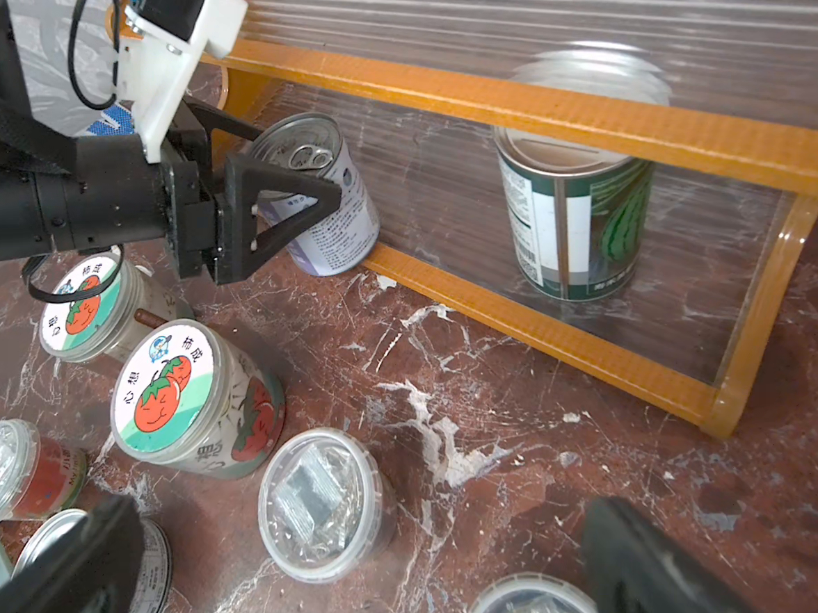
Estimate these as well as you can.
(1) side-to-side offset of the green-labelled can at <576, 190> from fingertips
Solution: Right by 9.6 centimeters
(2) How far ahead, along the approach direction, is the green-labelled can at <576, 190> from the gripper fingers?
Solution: About 13.8 centimeters
